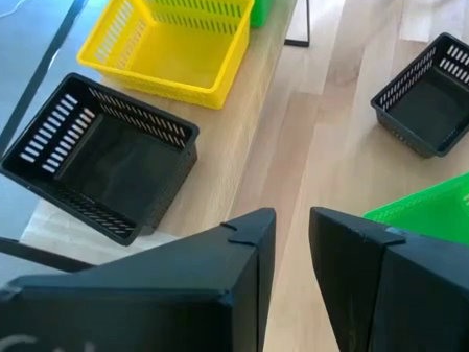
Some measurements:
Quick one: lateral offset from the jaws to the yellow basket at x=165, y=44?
Left 4.8 in
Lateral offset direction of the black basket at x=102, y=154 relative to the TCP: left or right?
Left
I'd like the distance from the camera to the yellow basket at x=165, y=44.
Approx. 15.3 in
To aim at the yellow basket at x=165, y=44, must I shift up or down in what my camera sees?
Up
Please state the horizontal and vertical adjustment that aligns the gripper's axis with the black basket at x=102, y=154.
Left 7.0 in and down 2.1 in
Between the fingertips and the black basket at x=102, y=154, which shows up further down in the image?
The fingertips
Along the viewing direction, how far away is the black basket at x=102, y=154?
Approx. 13.8 in
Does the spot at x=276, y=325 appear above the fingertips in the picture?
No
